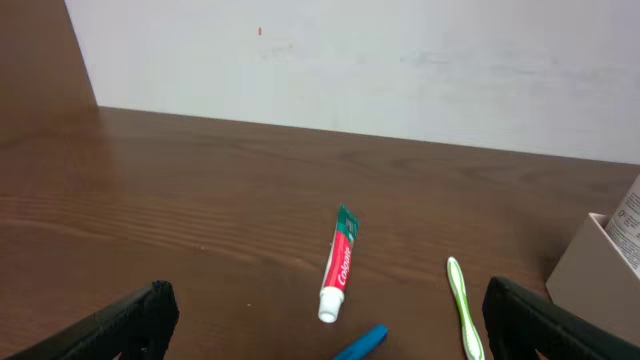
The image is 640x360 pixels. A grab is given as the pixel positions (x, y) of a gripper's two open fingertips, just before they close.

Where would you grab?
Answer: [[437, 278], [471, 282]]

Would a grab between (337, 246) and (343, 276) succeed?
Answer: No

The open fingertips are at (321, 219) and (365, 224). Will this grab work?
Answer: No

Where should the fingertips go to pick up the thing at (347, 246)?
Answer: [[320, 256], [360, 263]]

